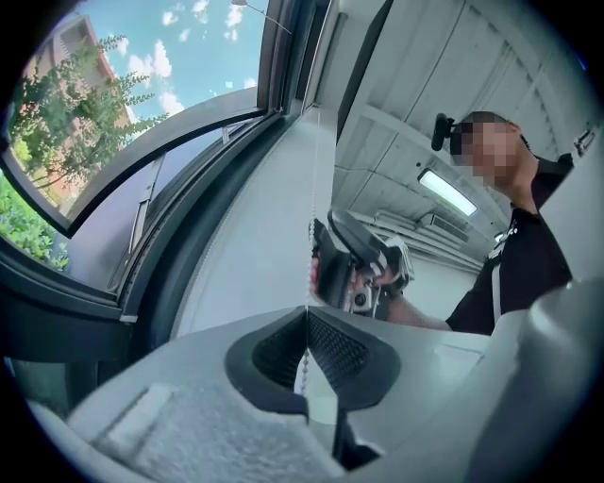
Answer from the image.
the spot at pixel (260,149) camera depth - 14.4 inches.
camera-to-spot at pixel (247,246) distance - 10.0 inches.
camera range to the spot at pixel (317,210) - 12.7 inches.
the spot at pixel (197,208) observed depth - 9.1 inches.
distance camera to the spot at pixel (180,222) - 7.8 inches.
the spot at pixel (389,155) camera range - 51.6 inches.
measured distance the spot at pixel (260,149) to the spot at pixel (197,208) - 10.1 inches.
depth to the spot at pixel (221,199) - 10.3 inches.
